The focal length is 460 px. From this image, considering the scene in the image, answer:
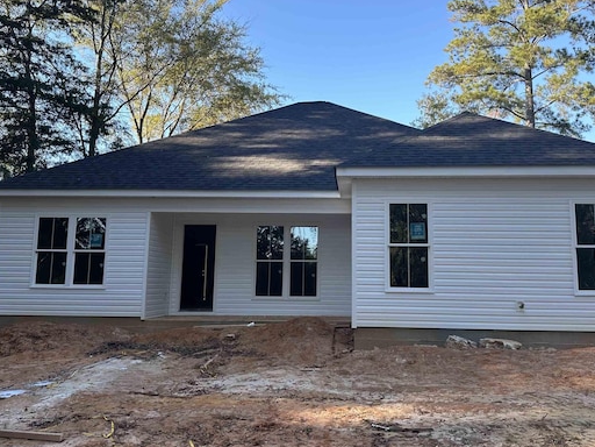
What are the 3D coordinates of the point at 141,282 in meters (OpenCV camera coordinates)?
(-3.33, 1.25, 10.20)

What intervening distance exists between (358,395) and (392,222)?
3.46m

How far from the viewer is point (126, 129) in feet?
69.9

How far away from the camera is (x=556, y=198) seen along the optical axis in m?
7.87

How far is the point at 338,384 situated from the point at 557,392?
2.68 meters

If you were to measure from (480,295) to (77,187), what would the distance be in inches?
335

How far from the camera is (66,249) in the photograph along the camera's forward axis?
10410 millimetres

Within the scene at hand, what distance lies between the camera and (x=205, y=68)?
23.4 m

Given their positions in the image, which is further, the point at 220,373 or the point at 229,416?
the point at 220,373

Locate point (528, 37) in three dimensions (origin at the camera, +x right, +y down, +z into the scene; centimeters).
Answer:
(1199, -964, 2325)

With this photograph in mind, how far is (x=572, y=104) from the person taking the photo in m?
22.5

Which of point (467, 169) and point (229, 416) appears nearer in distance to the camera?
point (229, 416)

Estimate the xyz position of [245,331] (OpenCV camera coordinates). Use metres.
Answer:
(-1.01, 2.12, 9.32)

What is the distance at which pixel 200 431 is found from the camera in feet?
14.4

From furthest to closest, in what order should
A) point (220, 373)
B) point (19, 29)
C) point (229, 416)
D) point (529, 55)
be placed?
point (529, 55), point (19, 29), point (220, 373), point (229, 416)

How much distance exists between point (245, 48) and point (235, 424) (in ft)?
74.2

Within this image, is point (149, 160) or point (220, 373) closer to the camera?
point (220, 373)

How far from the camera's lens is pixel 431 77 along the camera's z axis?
25101mm

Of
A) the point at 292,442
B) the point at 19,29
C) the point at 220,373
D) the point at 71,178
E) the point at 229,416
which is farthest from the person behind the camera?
the point at 19,29

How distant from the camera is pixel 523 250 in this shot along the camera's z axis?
25.8ft

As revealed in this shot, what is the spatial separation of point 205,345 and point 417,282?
405cm

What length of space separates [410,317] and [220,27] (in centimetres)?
2021

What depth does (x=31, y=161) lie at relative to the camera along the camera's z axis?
1516cm
